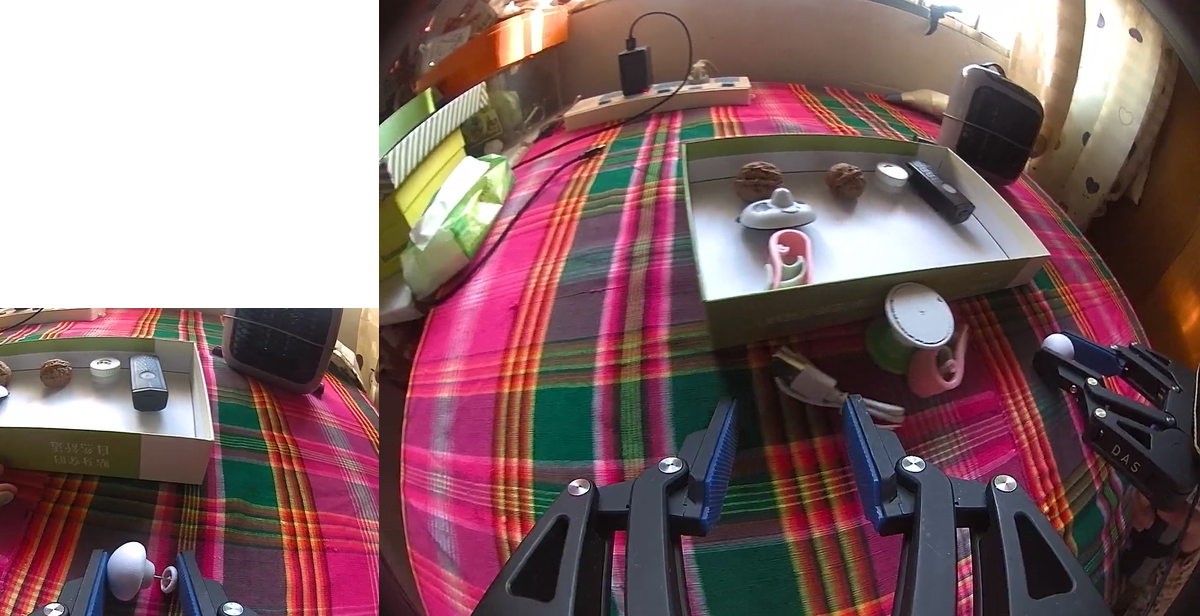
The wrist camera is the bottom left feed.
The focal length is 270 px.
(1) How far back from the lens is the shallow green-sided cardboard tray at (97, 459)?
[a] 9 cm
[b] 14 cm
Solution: [b] 14 cm
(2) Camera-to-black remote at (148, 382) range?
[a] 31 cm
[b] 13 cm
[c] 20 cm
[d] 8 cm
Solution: [c] 20 cm
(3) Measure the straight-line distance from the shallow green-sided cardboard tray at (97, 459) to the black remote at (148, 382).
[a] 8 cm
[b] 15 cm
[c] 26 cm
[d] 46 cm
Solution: [a] 8 cm
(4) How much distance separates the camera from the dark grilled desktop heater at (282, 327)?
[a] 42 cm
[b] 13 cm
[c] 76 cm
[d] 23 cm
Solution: [d] 23 cm
